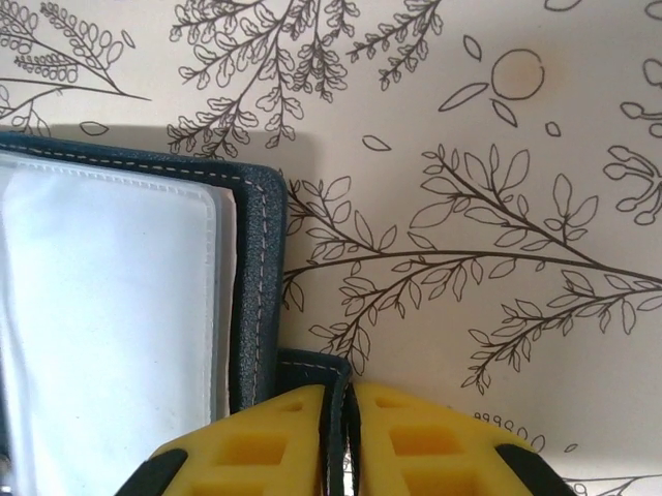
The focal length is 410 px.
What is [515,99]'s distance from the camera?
7.3 cm

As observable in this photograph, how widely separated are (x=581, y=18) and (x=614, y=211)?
3.5 centimetres

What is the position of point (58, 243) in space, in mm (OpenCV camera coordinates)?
(-59, -1, 86)

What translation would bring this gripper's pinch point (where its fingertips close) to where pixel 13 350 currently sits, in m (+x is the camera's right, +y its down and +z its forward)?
(-0.080, -0.010, 0.005)

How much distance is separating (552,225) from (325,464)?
67 mm

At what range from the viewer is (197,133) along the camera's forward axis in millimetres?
84

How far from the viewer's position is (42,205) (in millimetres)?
85

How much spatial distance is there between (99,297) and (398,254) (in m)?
0.07

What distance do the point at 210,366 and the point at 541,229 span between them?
0.07 m

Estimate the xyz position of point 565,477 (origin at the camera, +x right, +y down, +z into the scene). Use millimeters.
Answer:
(52, 52, 89)

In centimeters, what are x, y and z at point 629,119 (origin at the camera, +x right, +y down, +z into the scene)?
(5.2, -2.3, 7.1)

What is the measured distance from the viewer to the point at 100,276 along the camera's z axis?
0.09m

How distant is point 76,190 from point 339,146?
55 mm

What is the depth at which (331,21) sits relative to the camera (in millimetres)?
75

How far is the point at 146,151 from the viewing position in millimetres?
85

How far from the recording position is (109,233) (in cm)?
8.2

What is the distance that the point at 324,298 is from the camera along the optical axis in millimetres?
88

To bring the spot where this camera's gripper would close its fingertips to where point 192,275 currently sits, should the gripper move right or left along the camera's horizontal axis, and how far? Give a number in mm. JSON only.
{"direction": "left", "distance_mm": 29}

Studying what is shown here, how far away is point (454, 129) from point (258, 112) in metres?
0.04

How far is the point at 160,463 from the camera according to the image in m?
0.06

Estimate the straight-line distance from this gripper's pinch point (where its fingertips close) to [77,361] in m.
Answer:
0.06
